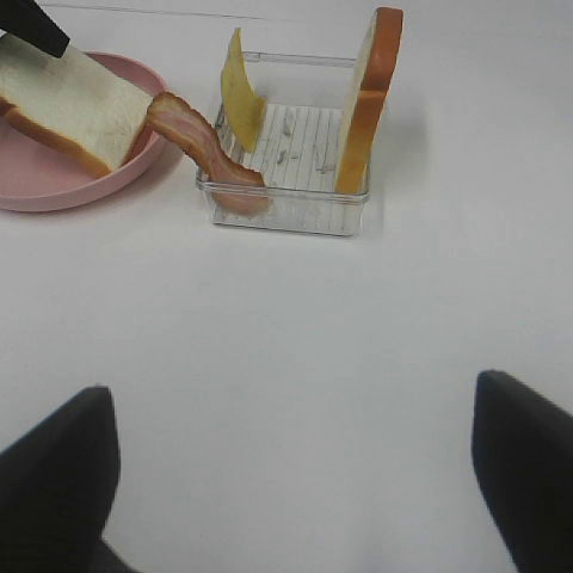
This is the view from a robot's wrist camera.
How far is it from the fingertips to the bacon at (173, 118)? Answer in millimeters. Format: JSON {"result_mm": 365}
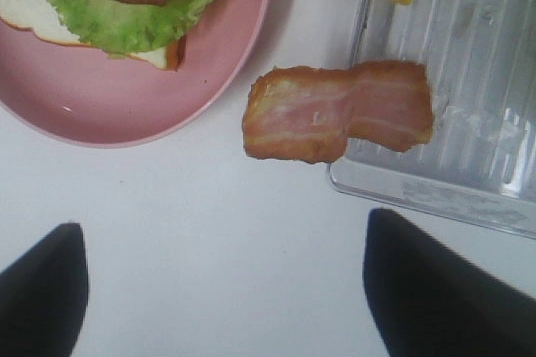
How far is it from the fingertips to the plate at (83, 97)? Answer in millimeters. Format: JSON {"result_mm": 224}
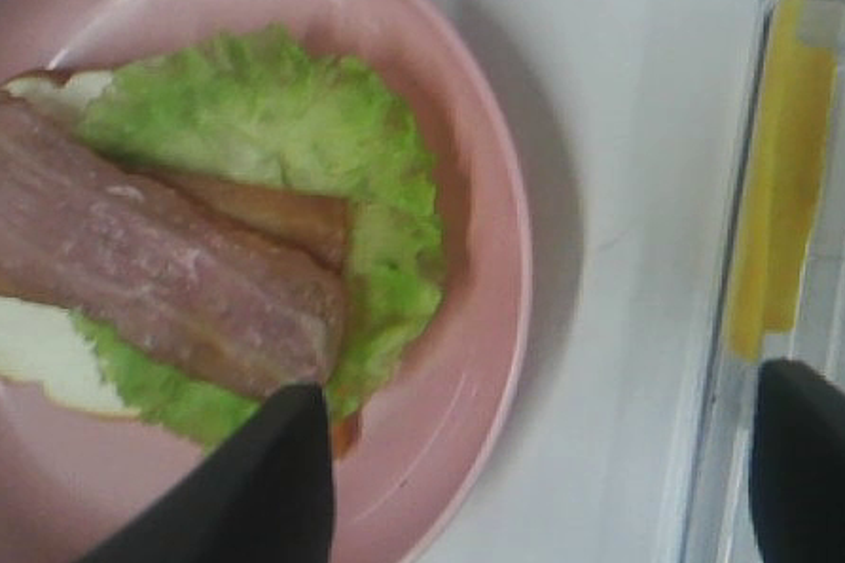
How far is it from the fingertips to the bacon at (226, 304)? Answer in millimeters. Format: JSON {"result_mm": 167}
